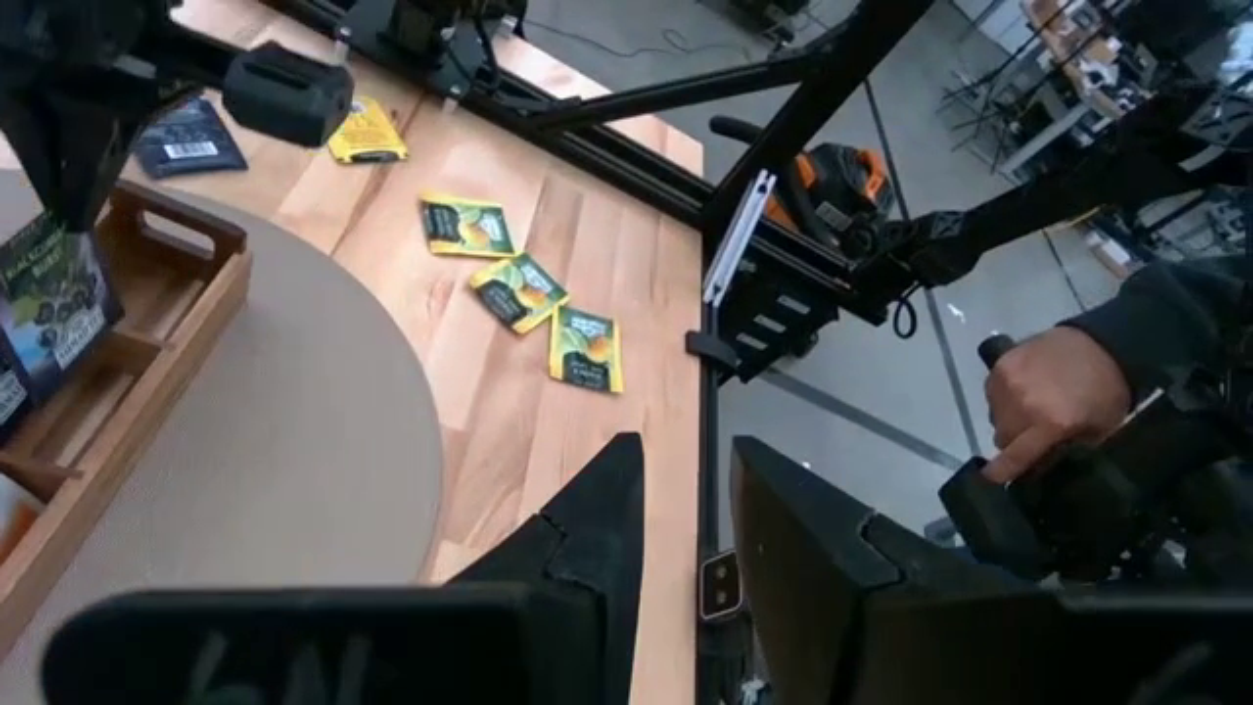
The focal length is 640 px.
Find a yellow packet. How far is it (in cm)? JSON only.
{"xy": [584, 343], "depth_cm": 55.2}
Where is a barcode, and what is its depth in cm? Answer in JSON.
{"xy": [188, 149], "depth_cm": 45.4}
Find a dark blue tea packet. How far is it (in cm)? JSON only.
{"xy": [59, 296], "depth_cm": 25.9}
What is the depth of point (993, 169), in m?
4.367
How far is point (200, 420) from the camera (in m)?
0.367
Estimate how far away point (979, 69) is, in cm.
488.2
